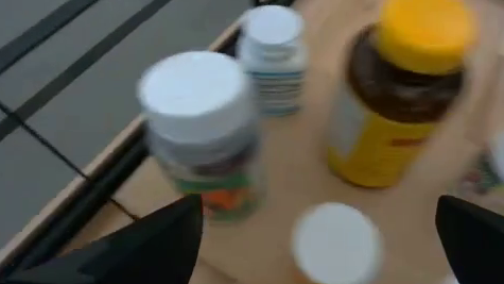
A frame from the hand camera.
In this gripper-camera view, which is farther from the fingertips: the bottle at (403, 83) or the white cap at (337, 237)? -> the bottle
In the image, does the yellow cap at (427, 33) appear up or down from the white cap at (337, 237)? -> up
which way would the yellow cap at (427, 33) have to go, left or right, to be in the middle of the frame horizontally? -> left
